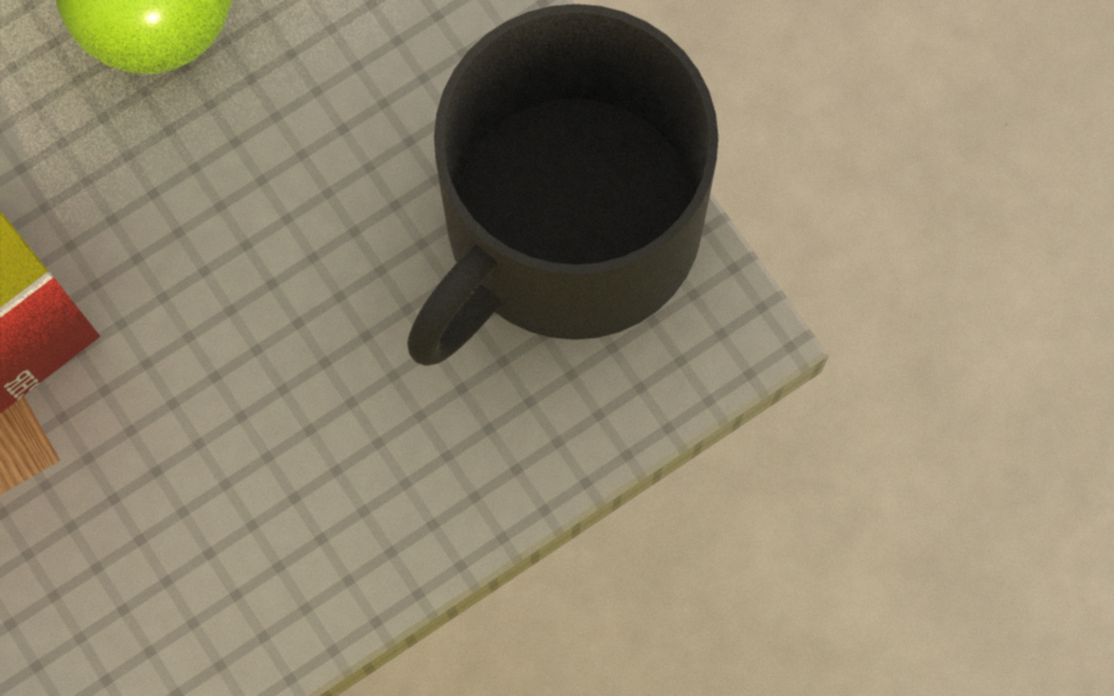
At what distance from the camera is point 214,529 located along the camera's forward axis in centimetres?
78.2

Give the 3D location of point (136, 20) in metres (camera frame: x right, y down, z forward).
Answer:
(-0.139, -0.108, 0.774)

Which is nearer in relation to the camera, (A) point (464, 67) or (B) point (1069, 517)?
(A) point (464, 67)

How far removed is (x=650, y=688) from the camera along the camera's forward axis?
1.483 meters

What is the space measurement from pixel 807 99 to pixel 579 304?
85.4 cm

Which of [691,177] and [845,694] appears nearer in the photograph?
[691,177]

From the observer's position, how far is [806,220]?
155.6cm

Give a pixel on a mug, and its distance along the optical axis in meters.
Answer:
(567, 177), 0.807 meters

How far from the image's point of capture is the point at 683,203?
2.639ft

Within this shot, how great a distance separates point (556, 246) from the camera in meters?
0.801

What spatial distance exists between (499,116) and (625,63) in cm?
5.6

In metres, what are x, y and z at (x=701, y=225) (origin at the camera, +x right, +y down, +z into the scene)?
(0.047, -0.040, 0.761)

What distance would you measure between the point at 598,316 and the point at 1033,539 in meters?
0.804

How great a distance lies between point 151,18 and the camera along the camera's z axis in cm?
77.4

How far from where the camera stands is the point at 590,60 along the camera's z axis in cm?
77.7

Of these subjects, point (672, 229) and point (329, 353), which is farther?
point (329, 353)

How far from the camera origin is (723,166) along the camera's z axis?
5.137ft

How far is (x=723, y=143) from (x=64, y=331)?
85.7 centimetres
